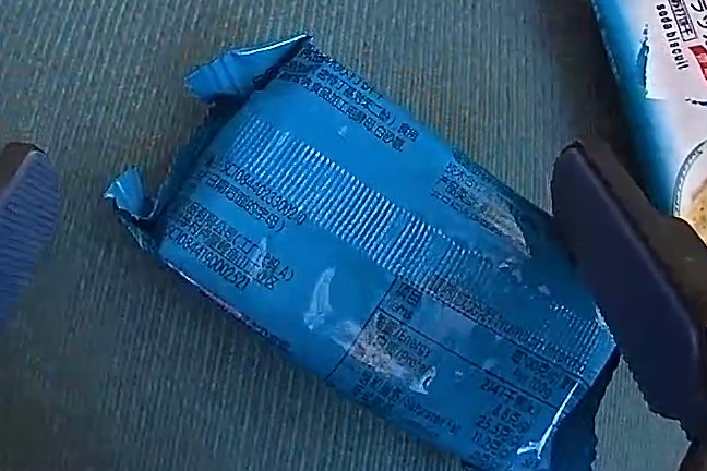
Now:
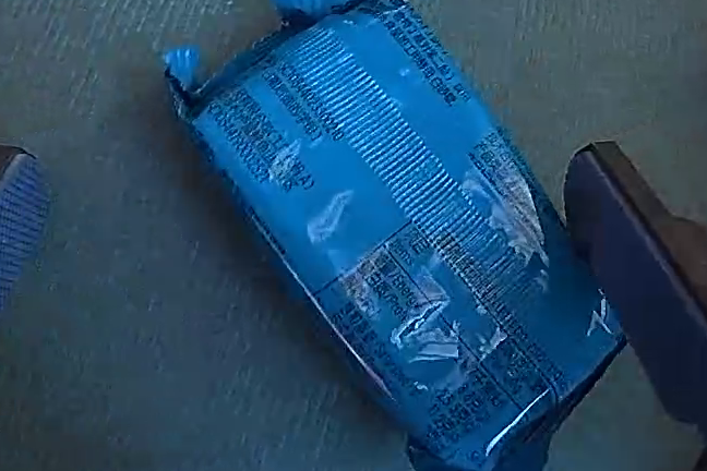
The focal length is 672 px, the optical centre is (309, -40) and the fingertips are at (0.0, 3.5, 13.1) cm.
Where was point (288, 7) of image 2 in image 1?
[207, 93]
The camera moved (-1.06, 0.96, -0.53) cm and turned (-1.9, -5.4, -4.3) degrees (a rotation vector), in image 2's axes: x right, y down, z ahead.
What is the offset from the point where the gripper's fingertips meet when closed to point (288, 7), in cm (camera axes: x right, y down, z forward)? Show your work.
Match in image 1: (207, 93)
Lens distortion: small
Without the rotation = (207, 93) rotated by (1.9, 5.4, 4.3) degrees = (263, 63)
Parallax in y = 63 − 7 = 56 px
Pixels from centre = 63 − (-40) = 103 px
Depth = (focal length × move down − pixels from centre × move ahead) ÷ parallax = (672 × 0.96 − 103 × (-0.53)) ÷ 56 = (645.12 − (-54.59)) ÷ 56 = 699.71 ÷ 56 = 12.5 cm
Right of the camera = (x − centre x) × depth ÷ focal length = (288 − 309) × 12.5 ÷ 672 = -0.4 cm
Down from the camera = (y − centre y) × depth ÷ focal length = (7 − (-40)) × 12.5 ÷ 672 = 0.9 cm
Offset = (right, down, depth) − fingertips = (-0.4, 0.9, 12.5) − (0.0, 3.5, 13.1) = (-0.4, -2.6, -0.6) cm
If I closed now, would that point be between the fingertips? no
